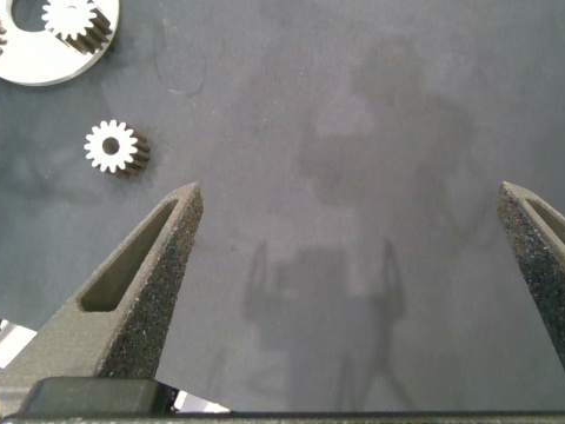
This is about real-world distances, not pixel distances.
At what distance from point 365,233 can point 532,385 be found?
185 millimetres

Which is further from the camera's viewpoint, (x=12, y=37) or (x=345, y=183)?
(x=12, y=37)

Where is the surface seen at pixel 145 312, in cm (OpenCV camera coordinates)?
(-3.0, 2.2, 8.7)

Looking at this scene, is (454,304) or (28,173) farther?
(28,173)

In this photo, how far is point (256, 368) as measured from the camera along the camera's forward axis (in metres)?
0.315

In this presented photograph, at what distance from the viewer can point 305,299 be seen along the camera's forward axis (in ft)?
1.036

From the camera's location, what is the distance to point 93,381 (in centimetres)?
6.4

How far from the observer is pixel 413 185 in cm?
31.4

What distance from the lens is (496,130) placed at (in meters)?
0.311

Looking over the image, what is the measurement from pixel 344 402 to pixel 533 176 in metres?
0.247

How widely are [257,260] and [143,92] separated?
17.5 cm

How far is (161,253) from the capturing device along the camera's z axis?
96 mm

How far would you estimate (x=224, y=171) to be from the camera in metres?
0.328

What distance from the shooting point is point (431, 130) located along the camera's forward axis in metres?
0.316

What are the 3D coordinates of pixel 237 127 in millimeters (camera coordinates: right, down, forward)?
(-38, -72, 330)

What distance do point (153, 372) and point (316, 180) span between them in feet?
0.795

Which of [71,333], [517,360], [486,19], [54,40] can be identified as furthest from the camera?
[54,40]

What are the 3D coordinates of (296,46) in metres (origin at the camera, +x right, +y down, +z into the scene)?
(0.012, -0.143, 0.330)

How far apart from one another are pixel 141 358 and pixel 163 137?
0.904ft

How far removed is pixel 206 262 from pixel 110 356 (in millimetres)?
255

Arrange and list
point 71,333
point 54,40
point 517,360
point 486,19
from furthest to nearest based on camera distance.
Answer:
point 54,40, point 486,19, point 517,360, point 71,333

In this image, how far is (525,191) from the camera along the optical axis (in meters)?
0.110

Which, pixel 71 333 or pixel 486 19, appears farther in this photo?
pixel 486 19
